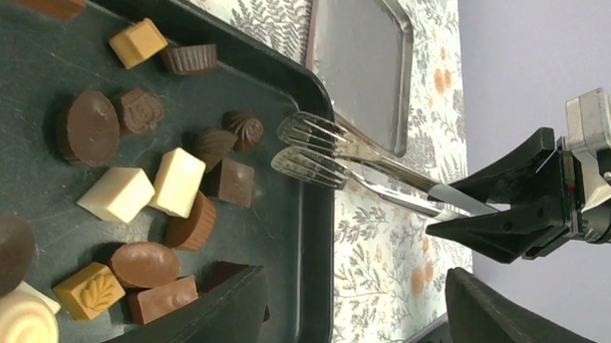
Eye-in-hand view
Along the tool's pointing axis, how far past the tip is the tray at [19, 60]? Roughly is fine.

For the fingertips to be even with the tray at [19, 60], the arm must advance 10 cm.

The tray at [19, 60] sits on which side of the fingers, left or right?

The tray at [19, 60] lies to the gripper's left.

